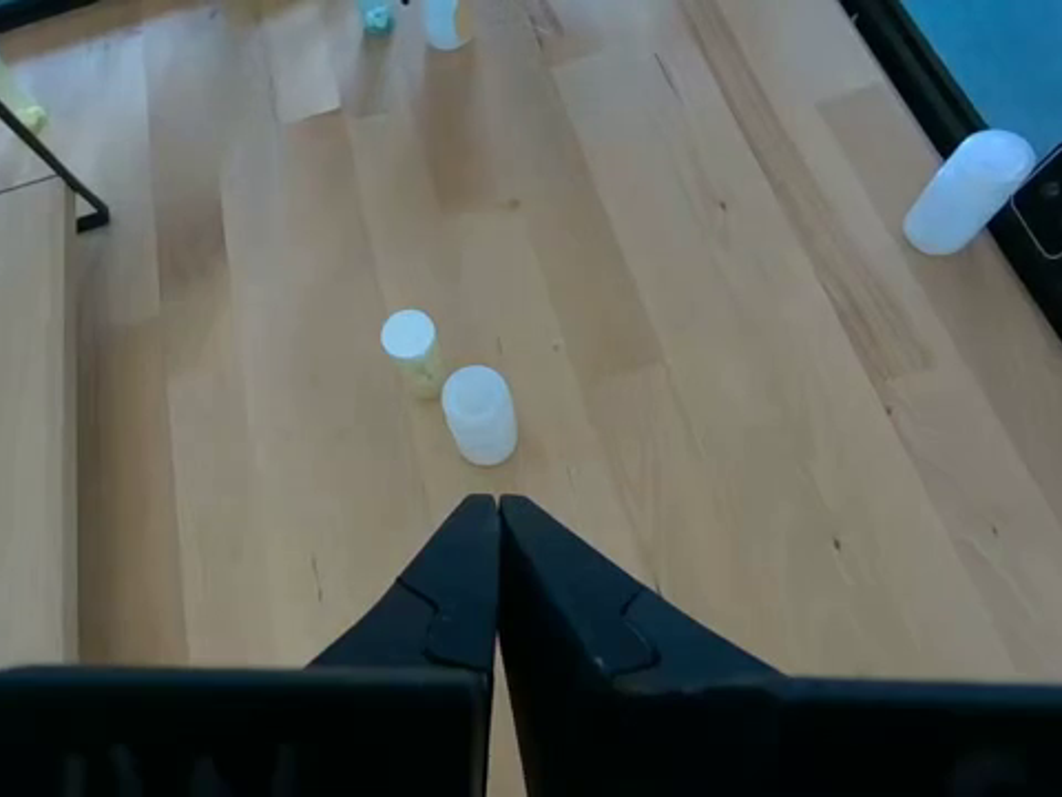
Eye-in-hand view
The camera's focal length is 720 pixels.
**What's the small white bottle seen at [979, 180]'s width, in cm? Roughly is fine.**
About 3 cm

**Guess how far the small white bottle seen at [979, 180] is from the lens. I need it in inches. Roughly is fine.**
About 13 in

